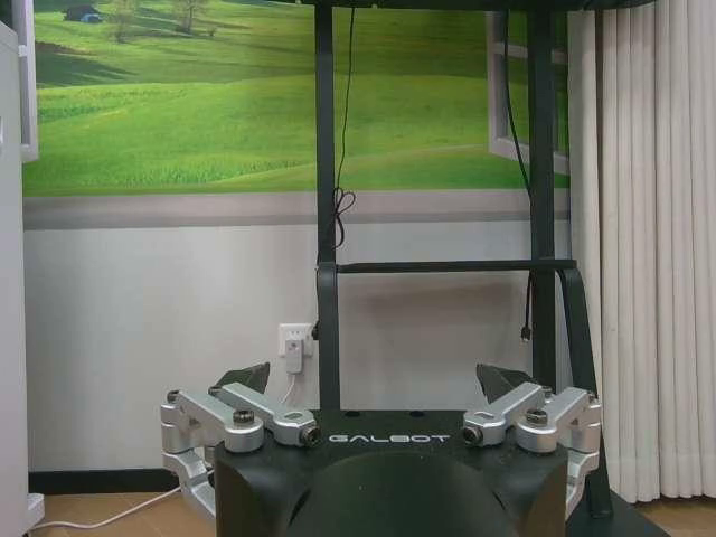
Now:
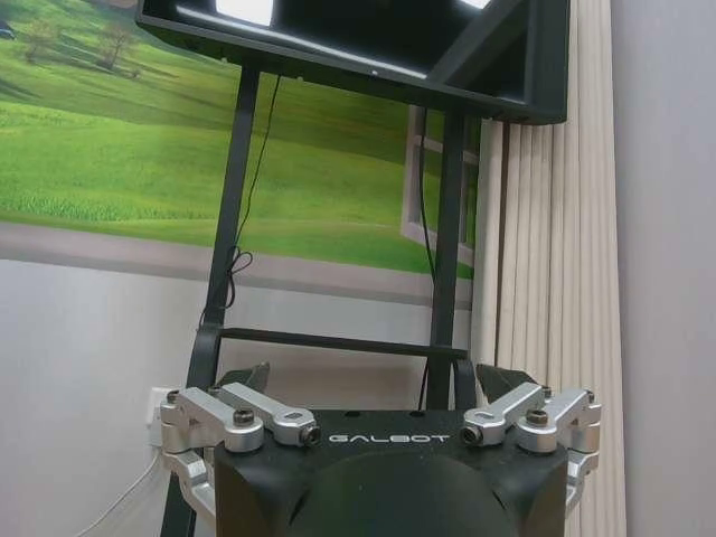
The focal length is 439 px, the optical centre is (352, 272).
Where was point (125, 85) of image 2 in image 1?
[205, 46]
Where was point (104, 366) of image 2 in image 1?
[237, 310]
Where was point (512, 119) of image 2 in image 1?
[605, 5]
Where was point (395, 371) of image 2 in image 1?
[498, 287]
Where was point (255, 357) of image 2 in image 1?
[365, 288]
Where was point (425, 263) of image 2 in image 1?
[519, 178]
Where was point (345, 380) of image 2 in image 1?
[450, 300]
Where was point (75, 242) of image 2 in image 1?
[192, 204]
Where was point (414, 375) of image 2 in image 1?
[517, 289]
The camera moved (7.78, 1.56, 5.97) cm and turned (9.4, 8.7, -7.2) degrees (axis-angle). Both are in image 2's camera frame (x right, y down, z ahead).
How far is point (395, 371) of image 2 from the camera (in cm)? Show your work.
Match in image 1: (498, 287)
Lens distortion: small
Without the rotation = (498, 287) rotated by (-9.4, -8.7, 7.2) degrees = (422, 372)
Shift in x = 422 − 395 = 27 px
Pixels from centre = 422 − 352 = 70 px
Depth = (focal length × move right − pixels from centre × move ahead) ÷ shift = (439 × 7.78 − 70 × 5.97) ÷ 27 = (3415.42 − 417.9) ÷ 27 = 2997.52 ÷ 27 = 111.0 cm
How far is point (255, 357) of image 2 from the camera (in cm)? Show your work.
Match in image 1: (365, 288)
Lens distortion: small
Without the rotation = (365, 288) rotated by (-9.4, -8.7, 7.2) degrees = (291, 359)
Shift in x = 291 − 255 = 36 px
Pixels from centre = 291 − 352 = -61 px
Depth = (focal length × move right − pixels from centre × move ahead) ÷ shift = (439 × 7.78 − (-61) × 5.97) ÷ 36 = (3415.42 − (-364.17)) ÷ 36 = 3779.59 ÷ 36 = 105.0 cm
